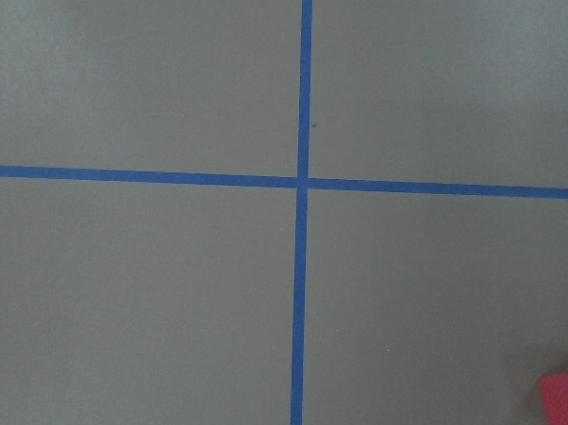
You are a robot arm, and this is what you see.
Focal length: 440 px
Query: Let me know the depth of point (449, 149).
Result: around 0.406m
Query: depth of point (526, 363)
Result: around 0.385m
Query: how about point (292, 410), is it farther than 0.2m from the camera
Return a boolean.
Result: true
Query: How much distance separates the camera from point (64, 292)?
Result: around 0.379m
Query: What's the distance to point (416, 153) from the camera position?
Result: around 0.405m
Query: Along the viewing direction, how far away is point (276, 377)?
Result: around 0.377m
Query: Find the depth of point (65, 341).
Result: around 0.375m
Query: Straight-line distance, point (276, 377) to point (292, 410)?
Result: around 0.031m
